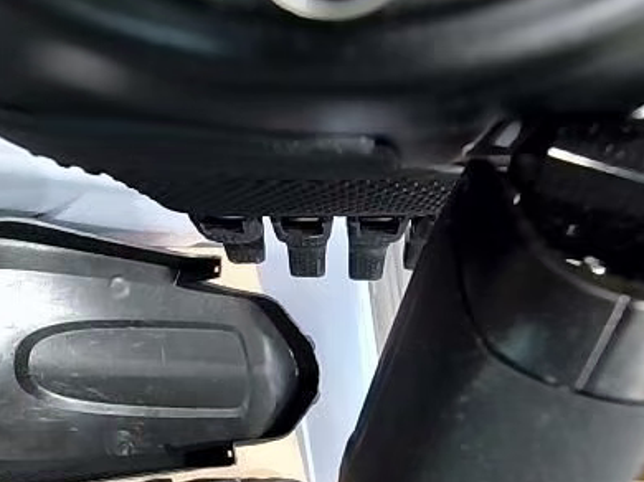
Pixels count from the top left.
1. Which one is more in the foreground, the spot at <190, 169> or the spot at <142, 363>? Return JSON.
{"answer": "spot at <190, 169>"}
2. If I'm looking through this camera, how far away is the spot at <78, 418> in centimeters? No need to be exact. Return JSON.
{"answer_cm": 25}
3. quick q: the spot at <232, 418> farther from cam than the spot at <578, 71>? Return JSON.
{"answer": true}
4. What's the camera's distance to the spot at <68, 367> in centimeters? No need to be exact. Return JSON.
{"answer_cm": 25}
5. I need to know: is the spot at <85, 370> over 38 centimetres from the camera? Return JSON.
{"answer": false}
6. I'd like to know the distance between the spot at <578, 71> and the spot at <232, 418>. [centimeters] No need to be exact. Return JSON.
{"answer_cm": 31}
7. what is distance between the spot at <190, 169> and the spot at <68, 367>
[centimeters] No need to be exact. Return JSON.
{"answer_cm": 23}
